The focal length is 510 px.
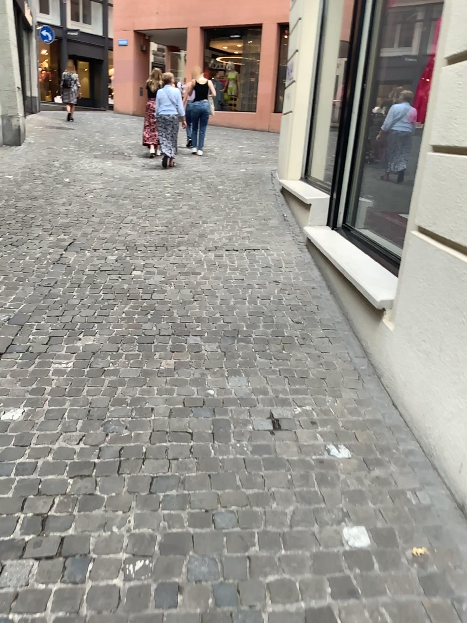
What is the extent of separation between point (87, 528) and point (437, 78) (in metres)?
2.34

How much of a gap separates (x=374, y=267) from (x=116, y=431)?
2071mm

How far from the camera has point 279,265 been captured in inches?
180

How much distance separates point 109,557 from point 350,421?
4.26 ft

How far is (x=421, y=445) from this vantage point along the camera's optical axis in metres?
2.29

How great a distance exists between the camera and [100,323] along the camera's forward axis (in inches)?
134

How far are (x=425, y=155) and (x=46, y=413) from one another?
212cm

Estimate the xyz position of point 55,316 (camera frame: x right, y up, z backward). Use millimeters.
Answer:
(-1195, -79, -3469)

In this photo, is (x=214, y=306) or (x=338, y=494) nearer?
(x=338, y=494)

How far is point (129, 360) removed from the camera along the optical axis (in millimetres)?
2947

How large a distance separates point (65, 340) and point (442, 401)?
216 cm

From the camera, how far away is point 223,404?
2.57 metres

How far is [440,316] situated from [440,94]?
99 cm

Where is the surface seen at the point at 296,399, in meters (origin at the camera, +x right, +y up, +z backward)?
(0.33, -0.49, -2.64)

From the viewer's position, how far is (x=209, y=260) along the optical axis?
463 centimetres

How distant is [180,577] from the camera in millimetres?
1584

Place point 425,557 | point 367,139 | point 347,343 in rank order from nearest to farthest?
point 425,557 → point 347,343 → point 367,139

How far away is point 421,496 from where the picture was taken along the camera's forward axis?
1990mm

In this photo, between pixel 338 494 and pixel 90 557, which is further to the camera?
pixel 338 494

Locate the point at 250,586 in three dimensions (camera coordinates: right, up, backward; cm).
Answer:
(5, -86, -156)

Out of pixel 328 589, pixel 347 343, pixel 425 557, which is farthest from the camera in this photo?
pixel 347 343

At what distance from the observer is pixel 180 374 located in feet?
9.27

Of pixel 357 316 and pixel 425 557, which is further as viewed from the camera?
pixel 357 316
